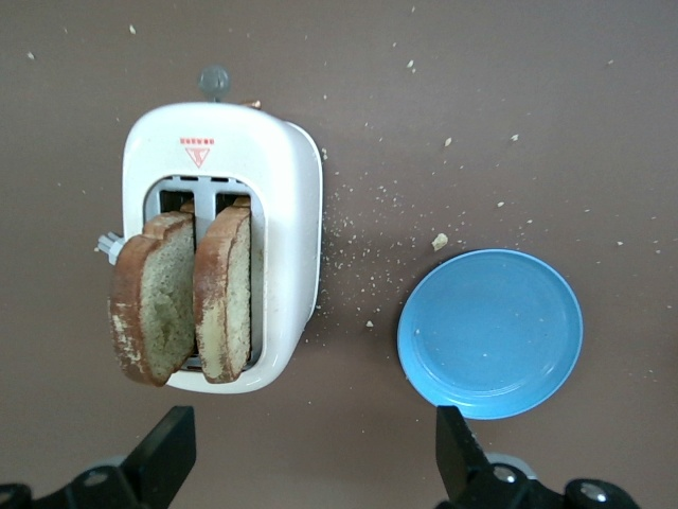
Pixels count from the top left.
For alignment with the blue plate seen at column 491, row 329, is a rightward move of the end effector required? (yes/no)
yes

For alignment with the slice seen at column 152, row 292, is a rightward move of the end effector required? (yes/no)
no

Approach-axis distance from fingertips to the blue plate seen at column 491, row 329, please. Use centimeters.
The approach-axis offset between the TCP and the blue plate seen at column 491, row 329 is 29.4 centimetres.

How much up-down offset separates the slice seen at column 152, row 292 from the TCP's approach line in the tool frame? Use centimeters.
Relative to where the jaws point in the wrist view, the slice seen at column 152, row 292 is 3.4 centimetres up.

